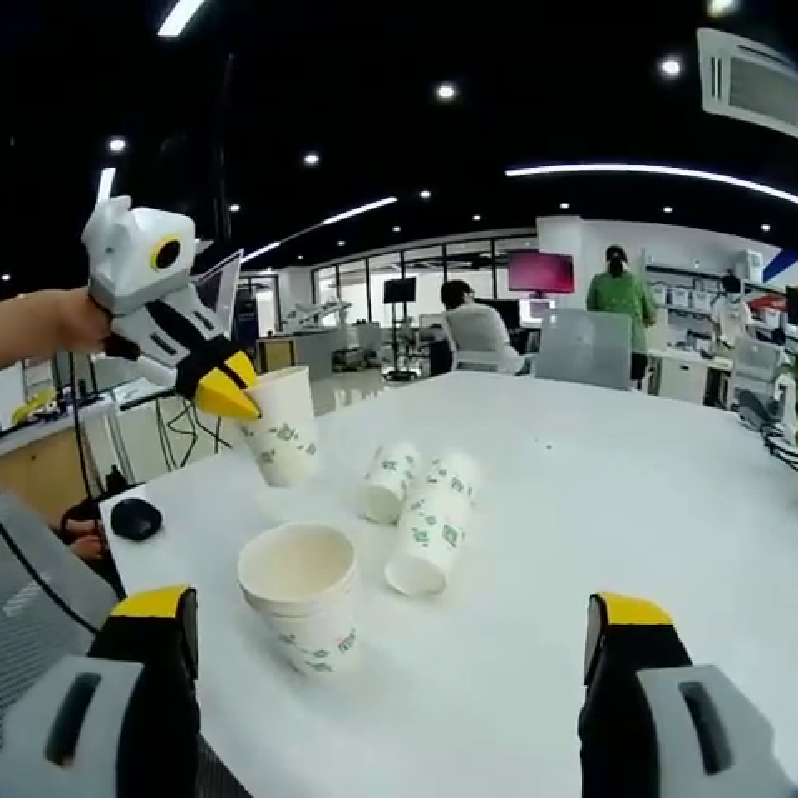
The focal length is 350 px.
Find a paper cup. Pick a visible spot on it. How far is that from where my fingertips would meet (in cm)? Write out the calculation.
Where the fingertips would meet: at (419, 570), depth ≈ 12.8 cm
Paper cup: at (281, 439), depth ≈ 24.8 cm
Ahead = object depth - fingertip depth = 24.8 - 12.8 = 12.0 cm
Right of the fingertips ≈ -9.0 cm
Down from the fingertips ≈ -4.7 cm
Total distance = √(ahead² + right² + down²) = √(12.0² + (-9.0)² + (-4.7)²) = 15.7 cm
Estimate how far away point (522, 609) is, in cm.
24.7
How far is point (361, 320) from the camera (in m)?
5.236
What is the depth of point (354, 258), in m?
5.131
